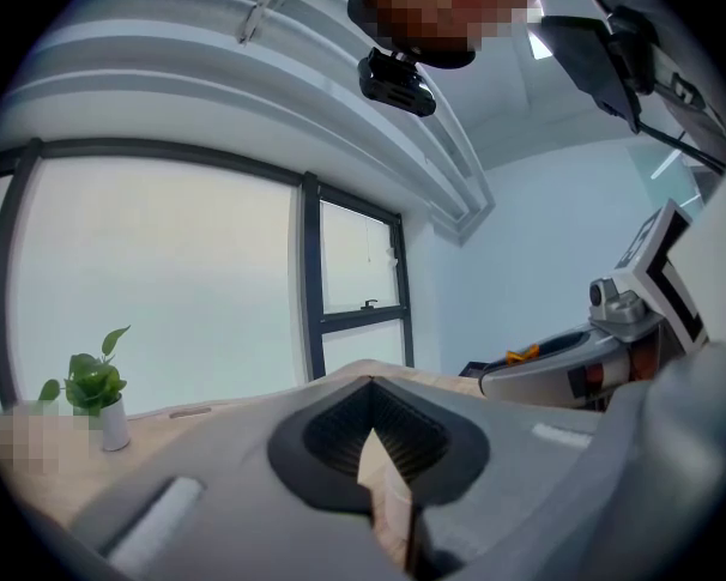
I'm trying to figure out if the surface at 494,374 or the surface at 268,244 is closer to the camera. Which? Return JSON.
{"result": "surface at 494,374"}
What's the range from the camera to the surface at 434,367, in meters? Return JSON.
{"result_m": 1.30}
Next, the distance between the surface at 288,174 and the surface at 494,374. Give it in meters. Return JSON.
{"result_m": 1.20}
